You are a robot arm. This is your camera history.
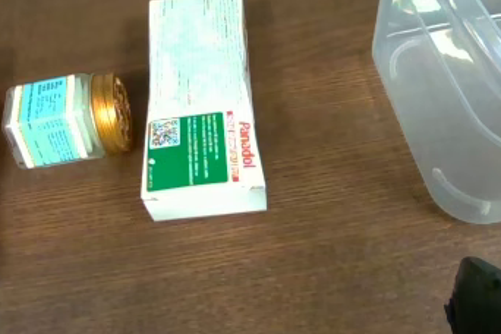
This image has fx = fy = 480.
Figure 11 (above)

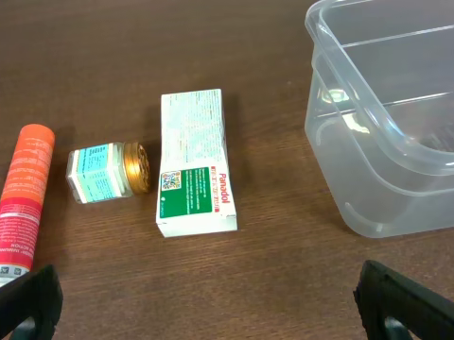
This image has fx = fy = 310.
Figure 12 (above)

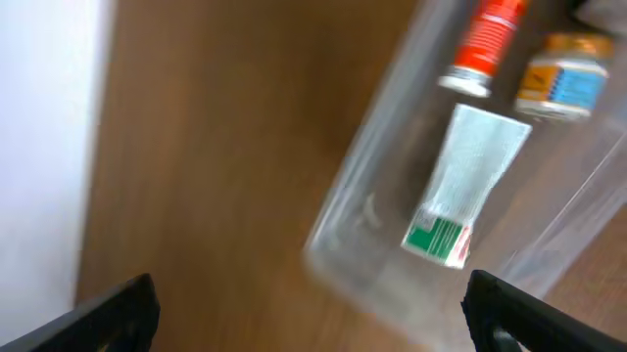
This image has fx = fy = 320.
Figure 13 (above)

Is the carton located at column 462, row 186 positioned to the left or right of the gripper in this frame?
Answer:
Easy: right.
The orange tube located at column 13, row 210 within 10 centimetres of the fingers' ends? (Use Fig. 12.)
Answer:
No
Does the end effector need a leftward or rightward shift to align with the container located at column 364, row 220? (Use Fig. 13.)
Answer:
Right, as far as I can tell.
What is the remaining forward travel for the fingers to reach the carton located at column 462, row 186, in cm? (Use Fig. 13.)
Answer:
Estimated 14.3 centimetres.
